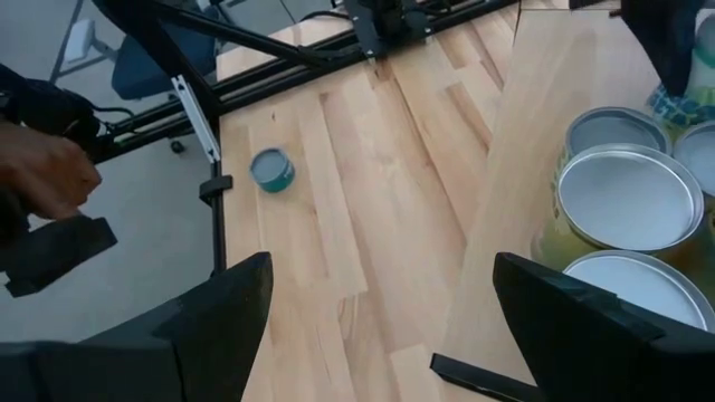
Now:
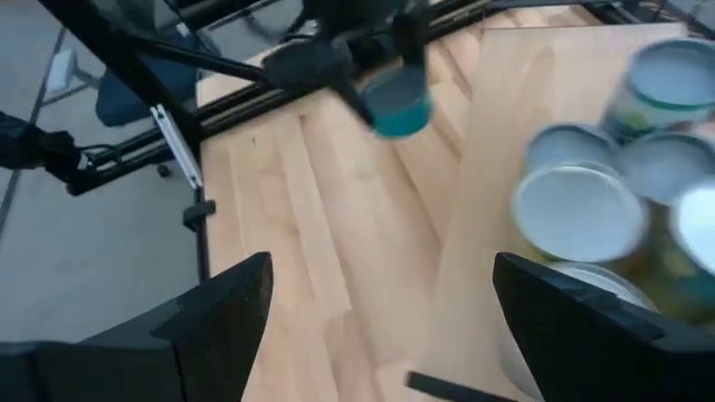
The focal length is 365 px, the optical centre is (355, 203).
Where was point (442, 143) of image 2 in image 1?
[469, 129]
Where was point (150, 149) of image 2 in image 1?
[168, 121]
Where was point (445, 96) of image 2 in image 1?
[471, 80]
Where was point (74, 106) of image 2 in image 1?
[90, 78]
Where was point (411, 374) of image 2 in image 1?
[433, 355]
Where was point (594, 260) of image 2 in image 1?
[646, 249]
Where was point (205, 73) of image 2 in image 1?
[228, 46]
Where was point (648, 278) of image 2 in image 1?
[697, 273]
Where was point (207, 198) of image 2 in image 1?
[224, 173]
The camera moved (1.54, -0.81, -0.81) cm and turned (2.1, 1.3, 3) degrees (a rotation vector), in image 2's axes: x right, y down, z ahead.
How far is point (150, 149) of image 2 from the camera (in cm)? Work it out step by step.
Same point in image 1: (168, 121)
Lens distortion: small
Without the rotation = (168, 121) rotated by (-2.1, -1.3, -3) degrees = (155, 144)
Parallax in x = 155 − 150 = 5 px, too small to triangulate
Depth by eye ≈ 71.5 cm
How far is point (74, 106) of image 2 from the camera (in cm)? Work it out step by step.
Same point in image 1: (90, 78)
Lens distortion: small
Without the rotation = (90, 78) rotated by (-2.1, -1.3, -3) degrees = (74, 105)
Parallax in y = 105 − 106 = -1 px, too small to triangulate
Depth by eye ≈ 246.2 cm
